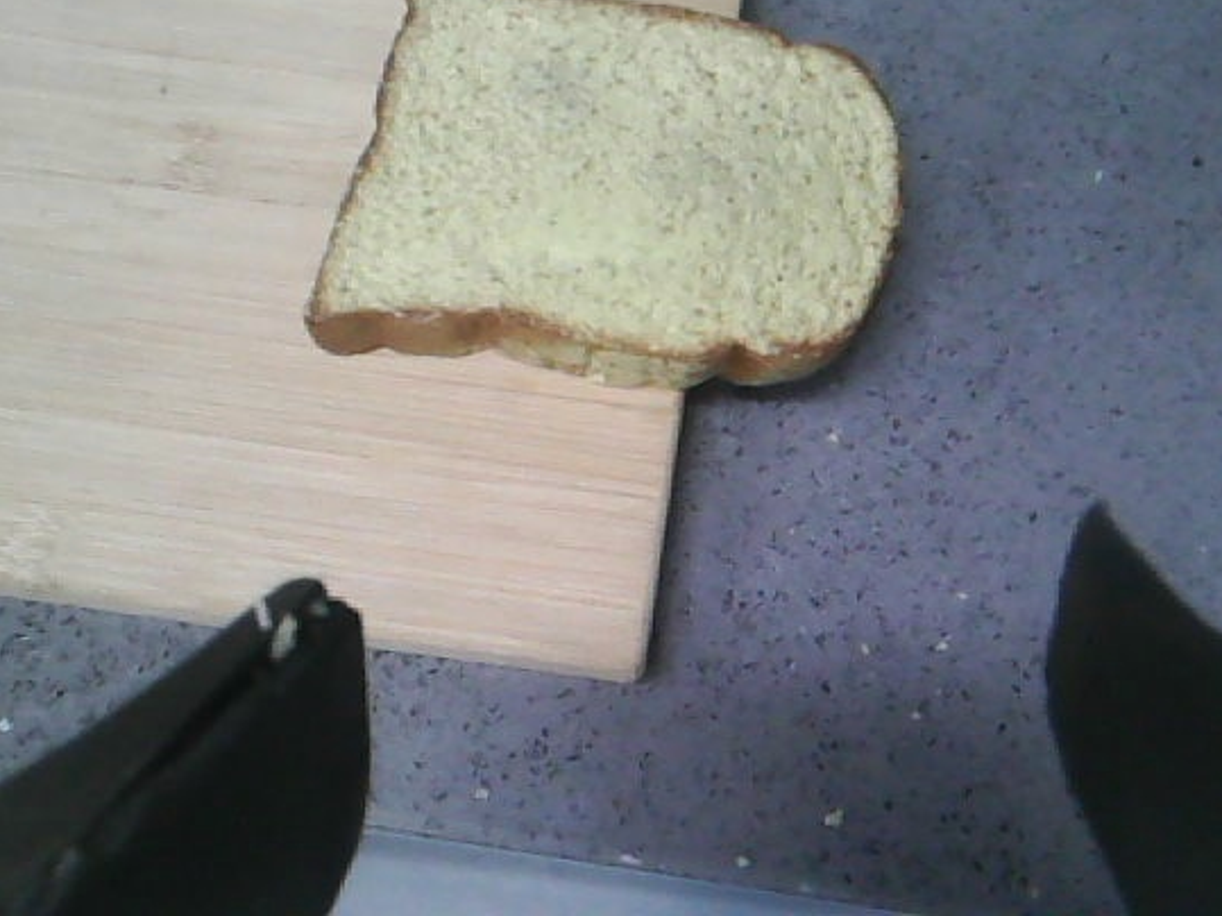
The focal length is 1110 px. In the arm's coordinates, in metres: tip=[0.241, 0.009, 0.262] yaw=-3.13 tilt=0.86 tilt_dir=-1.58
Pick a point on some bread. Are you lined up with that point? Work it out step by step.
Bread: at (617, 191)
Where the gripper would land if lowered vertically: (690, 817)
Offset right in the image: about -0.016 m
Offset up in the image: about 0.146 m
Image right, in the arm's axes = (cos(yaw), sin(yaw)) = (cos(-3.13), sin(-3.13)) = (-1.000, -0.012)
Image up, in the arm's axes = (-sin(yaw), cos(yaw)) = (0.012, -1.000)
Move = offset right * image right + offset up * image up = -0.016 * (-1.000, -0.012) + 0.146 * (0.012, -1.000) = (0.018, -0.146) m
New position = tip + move = (0.241, 0.009) + (0.018, -0.146) = (0.259, -0.137) m
Distance to move = sqrt(0.018^2 + (-0.146)^2) = 0.147 m
Lined up (within 0.02 m)? 0.147 >= 0.02, so no
